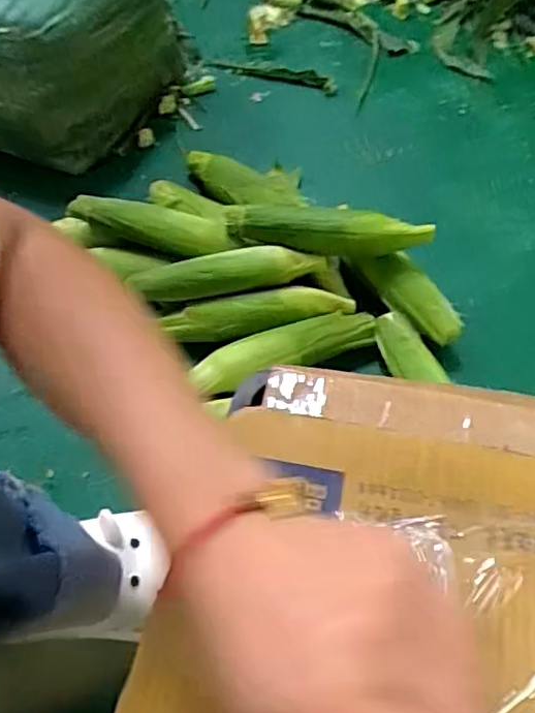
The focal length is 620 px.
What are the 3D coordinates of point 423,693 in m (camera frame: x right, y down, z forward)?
(0.045, 0.097, 0.182)

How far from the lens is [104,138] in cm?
93.4

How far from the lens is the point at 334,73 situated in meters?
1.023

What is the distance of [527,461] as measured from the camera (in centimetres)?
37.4

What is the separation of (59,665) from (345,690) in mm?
557

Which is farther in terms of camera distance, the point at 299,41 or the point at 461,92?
the point at 299,41

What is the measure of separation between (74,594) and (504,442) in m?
0.285

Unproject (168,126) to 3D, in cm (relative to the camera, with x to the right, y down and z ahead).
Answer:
(-16.1, -37.6, 99.8)

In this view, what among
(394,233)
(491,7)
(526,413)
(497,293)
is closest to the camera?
(526,413)

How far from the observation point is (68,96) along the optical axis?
842 millimetres

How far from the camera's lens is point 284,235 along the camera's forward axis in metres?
0.733

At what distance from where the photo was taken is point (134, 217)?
77.4 cm

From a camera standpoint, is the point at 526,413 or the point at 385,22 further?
the point at 385,22

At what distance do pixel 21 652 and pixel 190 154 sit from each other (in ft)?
2.222

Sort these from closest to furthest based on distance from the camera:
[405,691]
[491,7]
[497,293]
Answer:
[405,691]
[497,293]
[491,7]

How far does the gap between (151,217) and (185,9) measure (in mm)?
659

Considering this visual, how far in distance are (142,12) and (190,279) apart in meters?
0.463

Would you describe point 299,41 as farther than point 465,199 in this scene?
Yes

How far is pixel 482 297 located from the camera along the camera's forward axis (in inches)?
31.30

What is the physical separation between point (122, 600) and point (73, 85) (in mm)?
663

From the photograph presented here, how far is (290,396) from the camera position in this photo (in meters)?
0.423

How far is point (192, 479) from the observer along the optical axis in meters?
0.260

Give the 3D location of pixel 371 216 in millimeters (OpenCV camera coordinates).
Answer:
(121, -164, 717)
